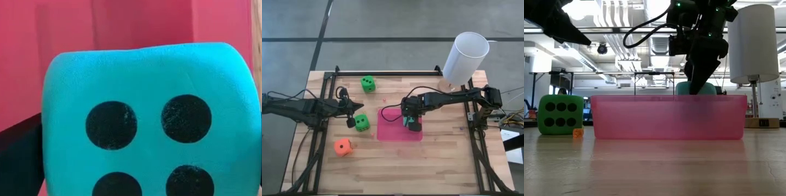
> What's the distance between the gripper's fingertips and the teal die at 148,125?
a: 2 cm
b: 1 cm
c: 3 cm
c
